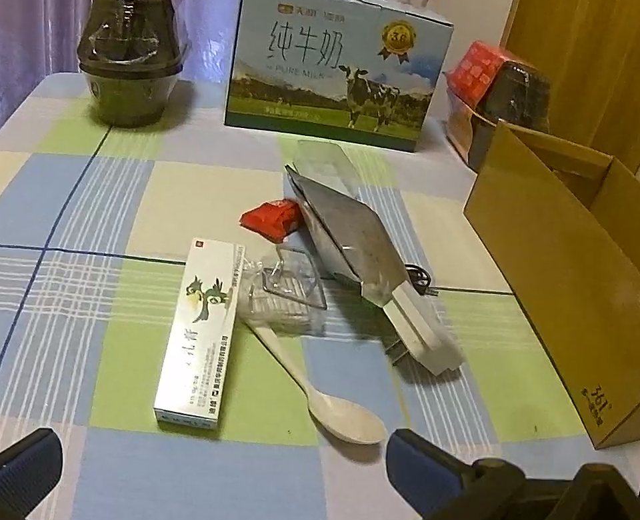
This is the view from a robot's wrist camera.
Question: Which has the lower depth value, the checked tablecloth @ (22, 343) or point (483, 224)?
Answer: the checked tablecloth @ (22, 343)

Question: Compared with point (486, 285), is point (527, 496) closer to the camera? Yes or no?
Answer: yes

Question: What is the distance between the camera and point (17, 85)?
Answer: 135 cm

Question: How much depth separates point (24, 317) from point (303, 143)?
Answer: 28 cm

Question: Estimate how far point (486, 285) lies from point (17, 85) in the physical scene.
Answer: 154 cm

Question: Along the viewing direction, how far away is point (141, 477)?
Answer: 25 cm

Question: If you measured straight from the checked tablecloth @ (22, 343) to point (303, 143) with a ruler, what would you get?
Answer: 40 cm

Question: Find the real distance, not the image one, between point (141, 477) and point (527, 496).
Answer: 23 cm

